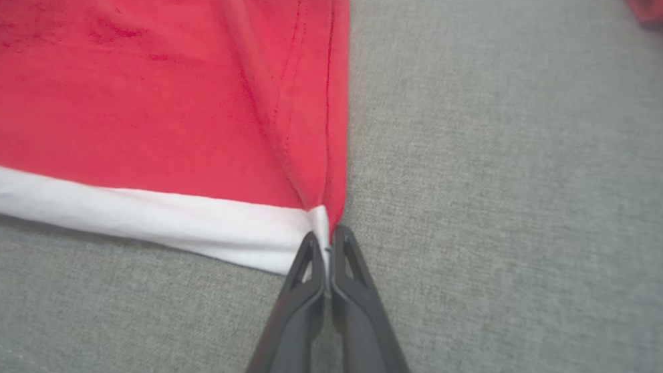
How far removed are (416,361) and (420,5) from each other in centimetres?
15.1

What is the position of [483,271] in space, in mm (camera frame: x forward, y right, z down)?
(94, 44, 24)

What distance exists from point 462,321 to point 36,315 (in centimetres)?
15.0

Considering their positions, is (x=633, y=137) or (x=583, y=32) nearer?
(x=633, y=137)

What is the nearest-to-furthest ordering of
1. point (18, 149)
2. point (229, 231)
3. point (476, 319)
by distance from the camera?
point (476, 319)
point (229, 231)
point (18, 149)

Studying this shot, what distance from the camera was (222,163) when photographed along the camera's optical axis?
128 millimetres

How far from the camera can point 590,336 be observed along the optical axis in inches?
3.24

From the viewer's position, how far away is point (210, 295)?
10.5 centimetres

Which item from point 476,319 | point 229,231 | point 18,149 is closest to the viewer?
point 476,319

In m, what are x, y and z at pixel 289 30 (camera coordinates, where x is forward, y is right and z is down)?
(0.155, -0.019, -0.071)

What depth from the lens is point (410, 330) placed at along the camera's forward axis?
0.090m

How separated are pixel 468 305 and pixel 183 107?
0.136 metres

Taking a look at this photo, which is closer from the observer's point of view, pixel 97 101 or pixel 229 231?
pixel 229 231

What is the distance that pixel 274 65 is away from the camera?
0.478 feet

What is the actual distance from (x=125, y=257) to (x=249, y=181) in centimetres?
5.4

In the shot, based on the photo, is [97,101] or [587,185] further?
[97,101]

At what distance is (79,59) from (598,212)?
0.235 m

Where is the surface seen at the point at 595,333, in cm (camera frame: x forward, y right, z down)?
(8.2, 6.8, 3.8)

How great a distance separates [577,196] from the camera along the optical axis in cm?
10.1

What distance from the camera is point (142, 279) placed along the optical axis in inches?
4.42

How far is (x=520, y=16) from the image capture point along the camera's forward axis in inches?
5.70

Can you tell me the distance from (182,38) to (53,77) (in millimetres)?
70

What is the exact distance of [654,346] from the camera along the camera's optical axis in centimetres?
7.9
